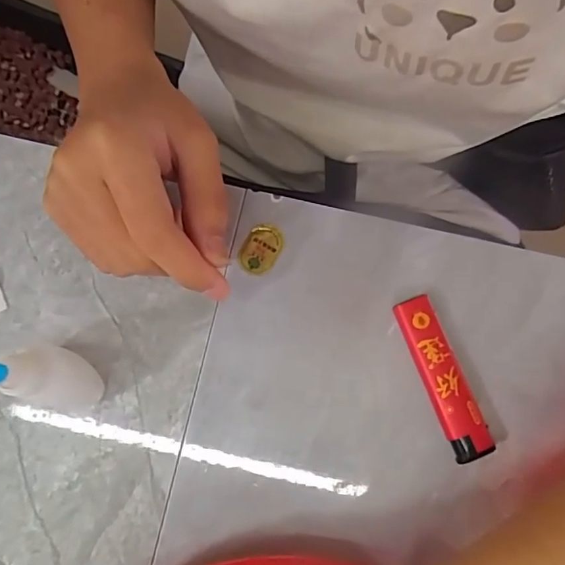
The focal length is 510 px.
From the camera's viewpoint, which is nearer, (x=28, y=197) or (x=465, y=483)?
(x=465, y=483)

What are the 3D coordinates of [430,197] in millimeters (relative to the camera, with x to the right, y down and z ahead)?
(118, -68, 404)

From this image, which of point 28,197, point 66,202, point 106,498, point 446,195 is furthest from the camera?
point 446,195

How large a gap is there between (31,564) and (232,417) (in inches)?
4.21

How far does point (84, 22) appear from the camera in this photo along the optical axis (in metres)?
0.276

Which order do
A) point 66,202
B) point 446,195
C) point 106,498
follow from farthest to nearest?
1. point 446,195
2. point 106,498
3. point 66,202

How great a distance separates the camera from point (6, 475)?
0.770ft

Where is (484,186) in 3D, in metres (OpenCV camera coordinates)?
(0.163, -0.077, 0.410)

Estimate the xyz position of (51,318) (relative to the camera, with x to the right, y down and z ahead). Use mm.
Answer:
(-112, 17, 248)

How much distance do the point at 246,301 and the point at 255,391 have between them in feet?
0.145

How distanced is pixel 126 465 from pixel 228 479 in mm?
48

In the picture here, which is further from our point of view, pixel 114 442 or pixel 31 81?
pixel 31 81

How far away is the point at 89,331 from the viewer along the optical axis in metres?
0.248

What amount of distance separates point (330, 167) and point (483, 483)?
233 millimetres

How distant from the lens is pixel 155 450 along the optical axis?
9.37 inches

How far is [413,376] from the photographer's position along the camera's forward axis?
0.246 meters

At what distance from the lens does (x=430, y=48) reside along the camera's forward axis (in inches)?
9.02

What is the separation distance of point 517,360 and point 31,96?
1.172 m

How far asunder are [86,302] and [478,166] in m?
0.313

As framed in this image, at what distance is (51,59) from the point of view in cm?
113.2

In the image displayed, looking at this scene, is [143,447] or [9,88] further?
[9,88]

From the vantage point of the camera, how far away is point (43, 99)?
110.9 cm

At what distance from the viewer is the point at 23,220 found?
0.849ft
